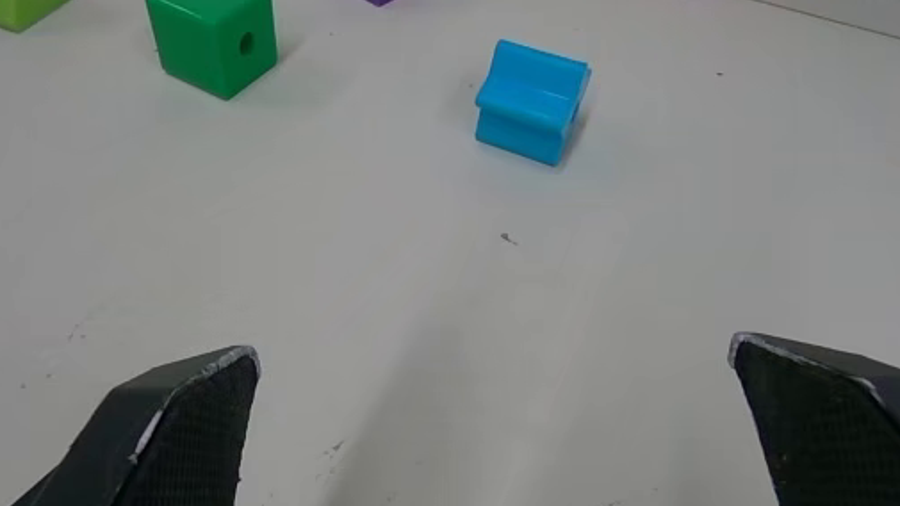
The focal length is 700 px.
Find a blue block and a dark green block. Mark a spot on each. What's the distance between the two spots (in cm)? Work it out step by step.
Blue block: pixel (530, 95), depth: about 22.4 cm
Dark green block: pixel (212, 22), depth: about 22.4 cm
Difference across the image: about 10.5 cm
Depth difference = 22.4 - 22.4 = 0.0 cm
Distance = sqrt(difference across the image^2 + depth difference^2) = sqrt(10.5^2 + 0.0^2) = 10.5 cm
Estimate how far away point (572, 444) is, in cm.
17.1
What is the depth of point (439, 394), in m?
0.18
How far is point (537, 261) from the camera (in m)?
0.21
